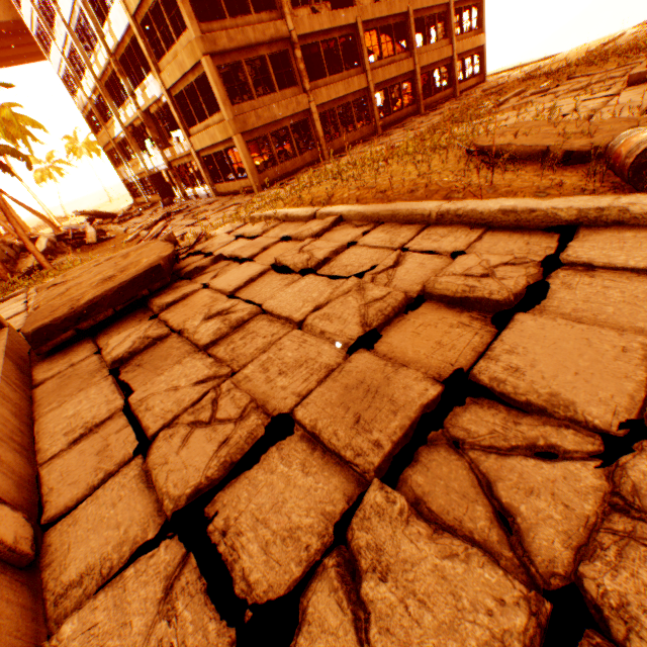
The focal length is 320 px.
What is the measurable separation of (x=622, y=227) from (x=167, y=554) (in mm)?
4335

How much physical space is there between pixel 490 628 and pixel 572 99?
46.6ft

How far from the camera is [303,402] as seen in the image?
2348 millimetres

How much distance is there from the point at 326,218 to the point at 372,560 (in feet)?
17.4

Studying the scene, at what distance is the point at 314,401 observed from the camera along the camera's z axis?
231cm

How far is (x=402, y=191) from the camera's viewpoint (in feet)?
18.6

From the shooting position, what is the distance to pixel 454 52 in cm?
2409

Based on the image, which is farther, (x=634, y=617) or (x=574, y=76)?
(x=574, y=76)

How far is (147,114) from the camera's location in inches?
822

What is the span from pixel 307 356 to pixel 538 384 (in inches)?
65.7

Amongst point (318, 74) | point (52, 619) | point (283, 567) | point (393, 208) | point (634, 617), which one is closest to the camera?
point (634, 617)

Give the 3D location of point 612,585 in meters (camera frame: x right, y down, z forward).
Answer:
(1.02, 0.92, 1.14)

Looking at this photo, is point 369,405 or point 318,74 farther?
point 318,74

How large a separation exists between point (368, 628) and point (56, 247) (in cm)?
2308

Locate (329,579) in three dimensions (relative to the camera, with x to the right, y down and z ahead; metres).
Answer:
(0.02, 1.14, 1.44)

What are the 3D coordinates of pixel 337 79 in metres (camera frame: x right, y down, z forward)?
(0.77, -13.77, 18.25)

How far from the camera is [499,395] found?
196 cm

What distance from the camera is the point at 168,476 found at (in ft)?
7.02

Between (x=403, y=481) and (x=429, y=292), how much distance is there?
1.76 meters

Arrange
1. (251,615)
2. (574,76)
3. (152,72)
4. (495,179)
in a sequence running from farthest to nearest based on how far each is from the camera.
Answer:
(152,72)
(574,76)
(495,179)
(251,615)

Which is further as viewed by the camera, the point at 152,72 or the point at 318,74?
the point at 318,74

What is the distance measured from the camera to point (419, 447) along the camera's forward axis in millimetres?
1849

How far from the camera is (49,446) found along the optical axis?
2.92 metres
